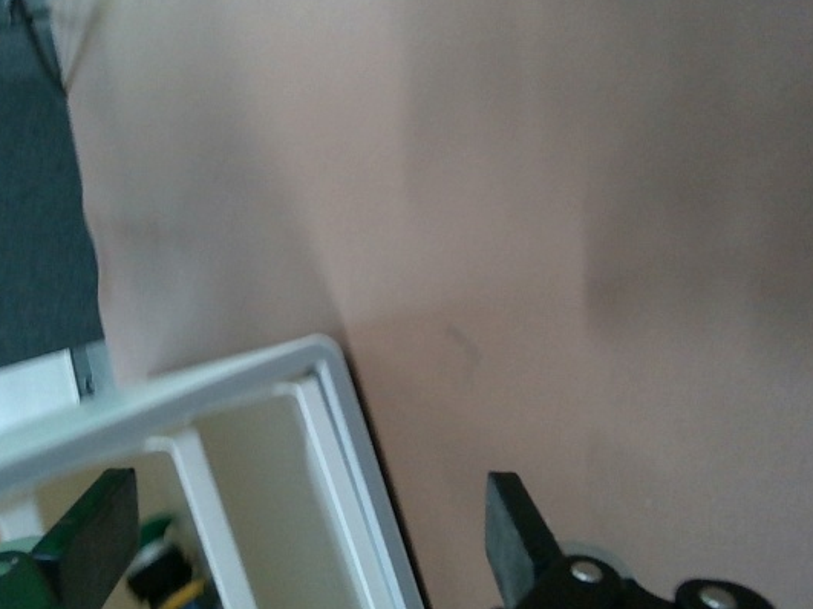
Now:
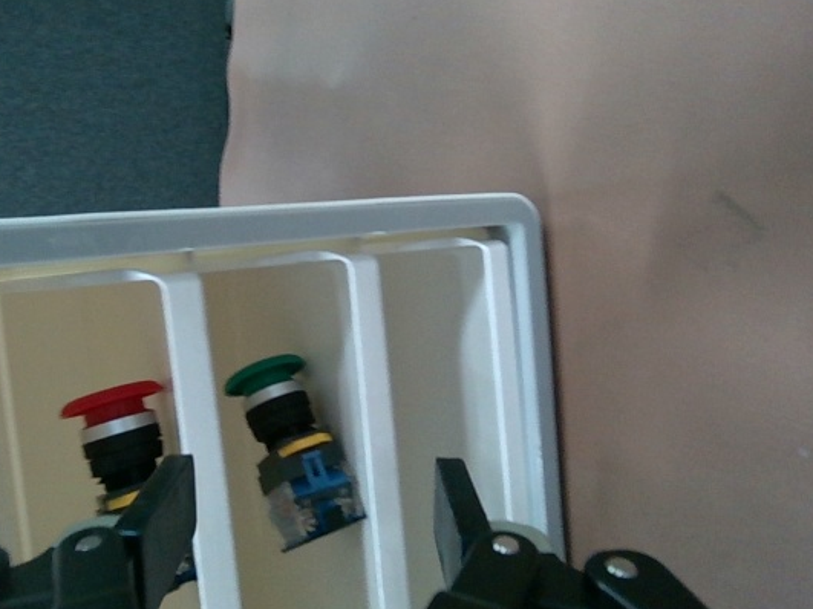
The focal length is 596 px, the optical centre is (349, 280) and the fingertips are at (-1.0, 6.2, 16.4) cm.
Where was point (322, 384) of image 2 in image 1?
[186, 538]
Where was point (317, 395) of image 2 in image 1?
[187, 545]
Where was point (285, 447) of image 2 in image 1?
[163, 604]
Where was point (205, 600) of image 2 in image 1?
out of view
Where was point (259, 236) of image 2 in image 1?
[79, 456]
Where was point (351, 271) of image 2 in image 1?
[176, 452]
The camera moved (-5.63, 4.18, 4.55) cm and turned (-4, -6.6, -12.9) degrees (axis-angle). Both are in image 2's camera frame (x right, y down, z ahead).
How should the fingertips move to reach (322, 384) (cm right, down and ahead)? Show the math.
Match in image 1: (186, 538)
Lens distortion: small
Without the rotation = (186, 538) rotated by (4, 6.6, 12.9) degrees = (215, 451)
Disparity in x = 215 − 322 = -107 px
Pixels from centre = 215 − 349 = -134 px
Depth = (focal length × move right − pixels from centre × move ahead) ÷ disparity = (596 × (-5.63) − (-134) × 4.55) ÷ (-107) = (-3355.48 − (-609.7)) ÷ (-107) = -2745.78 ÷ (-107) = 25.7 cm
Right of the camera = (x − centre x) × depth ÷ focal length = (322 − 349) × 25.7 ÷ 596 = -1.2 cm
Down from the camera = (y − centre y) × depth ÷ focal length = (384 − 280) × 25.7 ÷ 596 = 4.5 cm
Offset = (right, down, depth) − fingertips = (-1.2, 4.5, 25.7) − (-1.0, 6.2, 16.4) = (-0.2, -1.7, 9.3) cm
Would the fingertips close on that exact spot? no
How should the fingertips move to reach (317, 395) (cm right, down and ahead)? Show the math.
Match in image 1: (187, 545)
Lens distortion: small
Without the rotation = (187, 545) rotated by (4, 6.6, 12.9) degrees = (214, 458)
Disparity in x = 214 − 317 = -103 px
Pixels from centre = 214 − 349 = -135 px
Depth = (focal length × move right − pixels from centre × move ahead) ÷ disparity = (596 × (-5.63) − (-135) × 4.55) ÷ (-103) = (-3355.48 − (-614.25)) ÷ (-103) = -2741.23 ÷ (-103) = 26.6 cm
Right of the camera = (x − centre x) × depth ÷ focal length = (317 − 349) × 26.6 ÷ 596 = -1.4 cm
Down from the camera = (y − centre y) × depth ÷ focal length = (395 − 280) × 26.6 ÷ 596 = 5.1 cm
Offset = (right, down, depth) − fingertips = (-1.4, 5.1, 26.6) − (-1.0, 6.2, 16.4) = (-0.4, -1.1, 10.2) cm
Would the fingertips close on that exact spot? no
